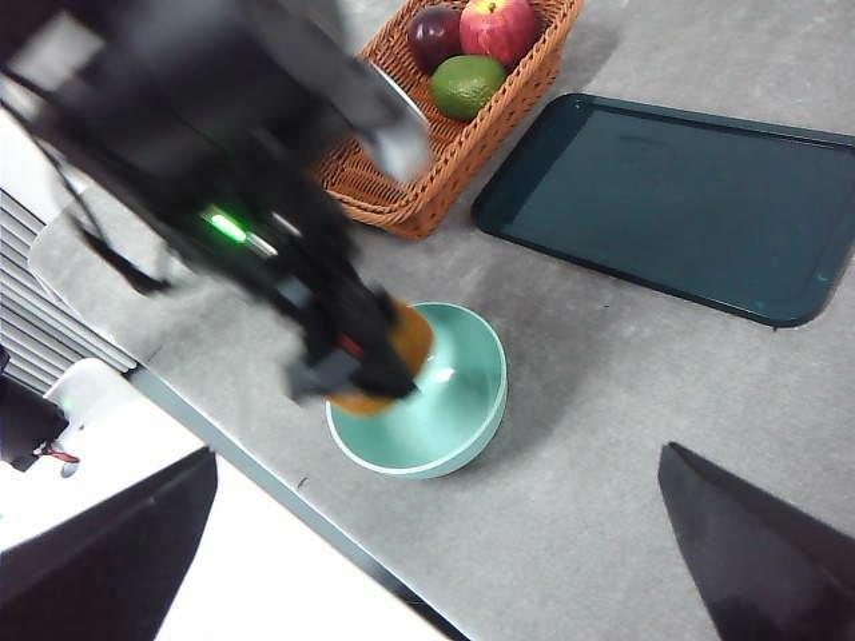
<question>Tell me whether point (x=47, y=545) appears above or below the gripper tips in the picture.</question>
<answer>below</answer>
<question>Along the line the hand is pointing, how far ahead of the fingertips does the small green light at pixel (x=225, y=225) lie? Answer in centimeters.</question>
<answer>approximately 13.1 centimeters</answer>
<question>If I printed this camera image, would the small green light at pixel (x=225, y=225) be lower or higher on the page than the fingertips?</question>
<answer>higher</answer>
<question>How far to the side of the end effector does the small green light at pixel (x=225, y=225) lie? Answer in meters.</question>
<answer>left: 0.084 meters</answer>
